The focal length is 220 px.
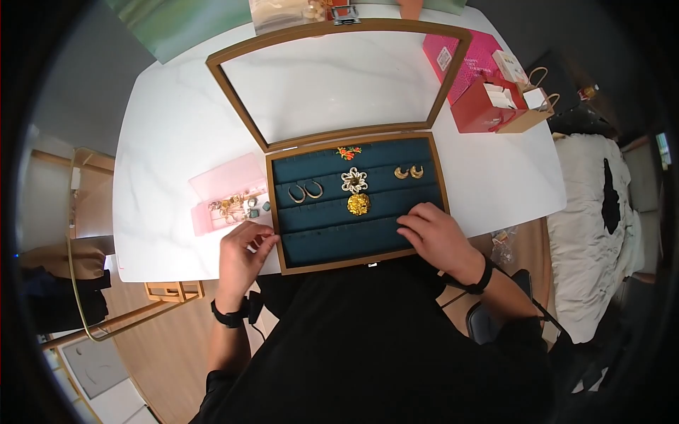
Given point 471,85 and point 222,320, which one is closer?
point 222,320

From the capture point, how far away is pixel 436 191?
41.6cm

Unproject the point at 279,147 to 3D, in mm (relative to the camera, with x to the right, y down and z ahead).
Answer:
(-135, -143, 402)

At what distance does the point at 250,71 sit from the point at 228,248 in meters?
0.458

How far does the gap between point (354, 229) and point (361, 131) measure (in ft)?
0.647

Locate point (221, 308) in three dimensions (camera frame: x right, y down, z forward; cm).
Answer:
(-21.4, 15.4, 30.4)

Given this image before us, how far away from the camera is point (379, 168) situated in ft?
1.398

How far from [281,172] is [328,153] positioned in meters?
0.103

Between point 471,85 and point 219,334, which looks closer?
point 219,334

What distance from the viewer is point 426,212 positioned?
0.345 metres

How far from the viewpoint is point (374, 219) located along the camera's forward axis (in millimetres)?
414

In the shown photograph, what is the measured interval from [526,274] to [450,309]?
1.466 ft

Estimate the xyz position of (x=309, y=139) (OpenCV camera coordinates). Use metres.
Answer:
(-0.073, -0.156, 0.406)

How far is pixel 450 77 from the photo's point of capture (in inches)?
10.61

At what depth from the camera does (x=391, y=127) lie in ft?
1.353

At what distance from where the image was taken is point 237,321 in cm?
32.1

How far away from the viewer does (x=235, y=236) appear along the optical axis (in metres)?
0.311

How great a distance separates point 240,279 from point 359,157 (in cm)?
31.7

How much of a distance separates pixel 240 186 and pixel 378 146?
30.9 cm

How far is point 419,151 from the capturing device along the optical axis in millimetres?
421
